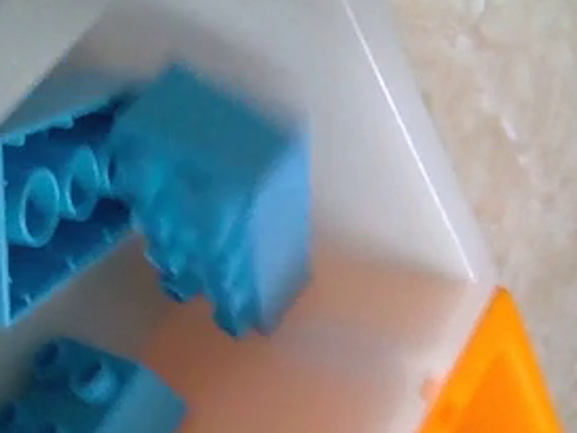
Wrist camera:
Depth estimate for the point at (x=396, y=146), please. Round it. 16 centimeters
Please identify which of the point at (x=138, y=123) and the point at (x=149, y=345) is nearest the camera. the point at (x=138, y=123)
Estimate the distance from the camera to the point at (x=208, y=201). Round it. 15 centimeters
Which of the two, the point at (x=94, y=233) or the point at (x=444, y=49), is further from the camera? the point at (x=444, y=49)
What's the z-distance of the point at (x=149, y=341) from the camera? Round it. 21 centimeters
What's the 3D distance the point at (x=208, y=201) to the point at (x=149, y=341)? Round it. 7 centimeters
